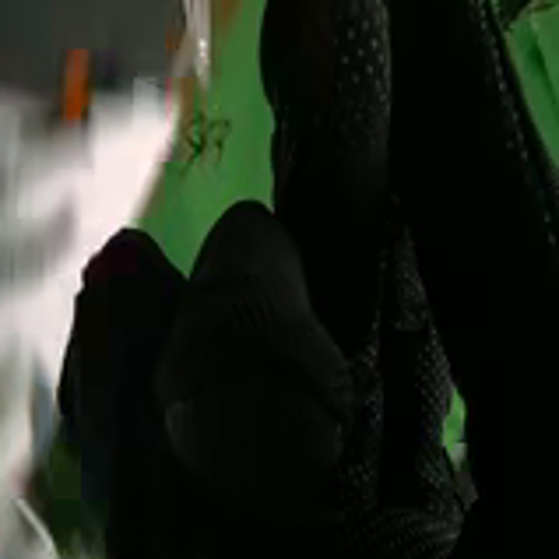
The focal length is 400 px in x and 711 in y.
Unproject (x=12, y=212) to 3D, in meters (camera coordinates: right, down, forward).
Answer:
(-0.129, -0.018, 0.190)

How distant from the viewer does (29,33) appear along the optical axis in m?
0.15

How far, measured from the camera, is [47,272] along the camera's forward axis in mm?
262

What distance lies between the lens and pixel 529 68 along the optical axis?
1191 mm

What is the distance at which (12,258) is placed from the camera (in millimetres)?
211

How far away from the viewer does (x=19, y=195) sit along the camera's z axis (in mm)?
189

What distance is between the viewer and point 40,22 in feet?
0.49

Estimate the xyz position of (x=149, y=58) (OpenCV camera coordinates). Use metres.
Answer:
(-0.084, -0.080, 0.254)

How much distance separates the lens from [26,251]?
0.730 ft

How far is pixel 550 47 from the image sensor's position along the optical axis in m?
1.17

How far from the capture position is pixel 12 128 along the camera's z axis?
0.16 m
